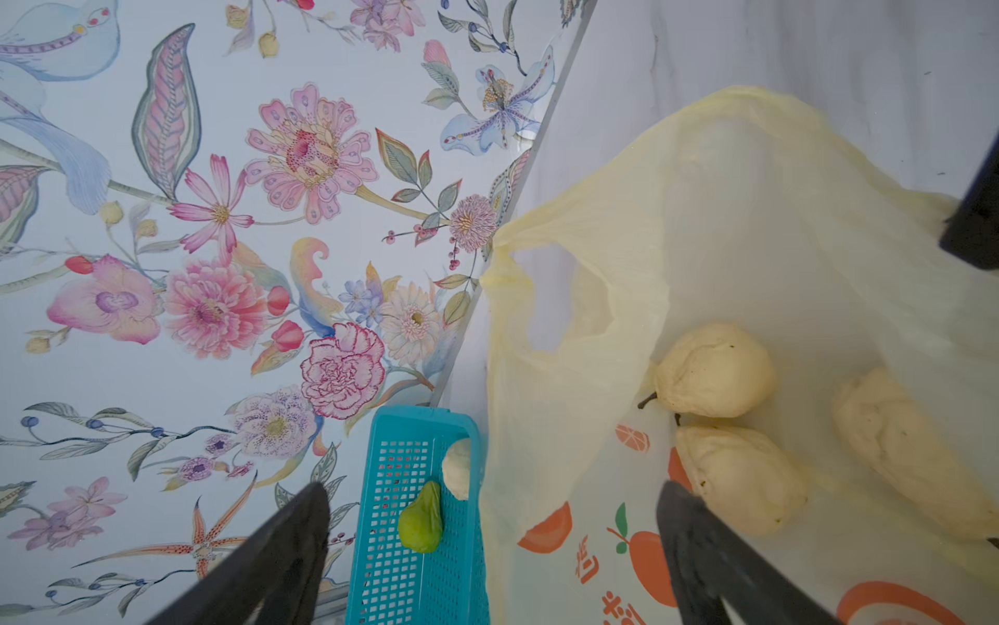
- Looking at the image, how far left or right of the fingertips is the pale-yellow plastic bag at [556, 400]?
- right by 3.0 cm
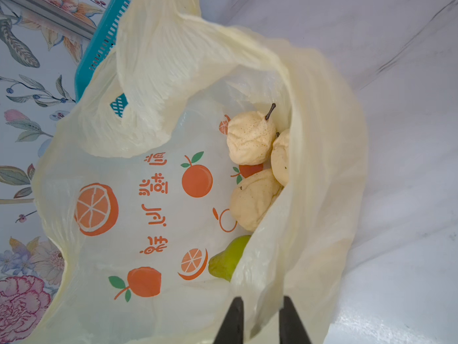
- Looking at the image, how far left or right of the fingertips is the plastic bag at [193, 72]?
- left by 4.5 cm
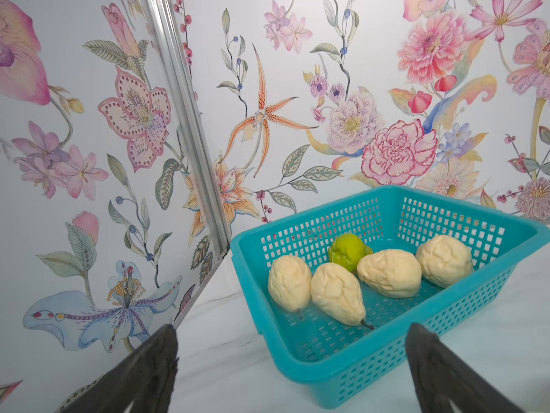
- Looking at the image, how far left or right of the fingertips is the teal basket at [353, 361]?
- right by 4.4 cm
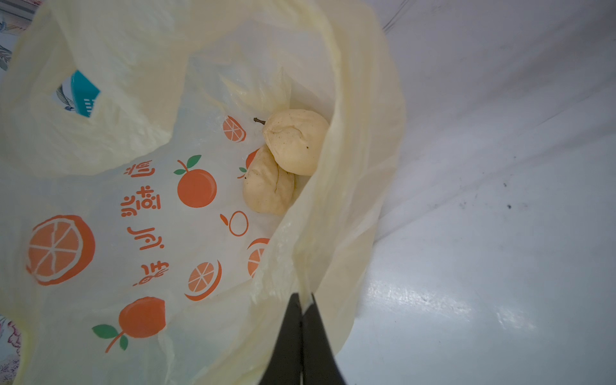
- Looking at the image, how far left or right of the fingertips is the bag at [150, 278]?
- left by 15.4 cm
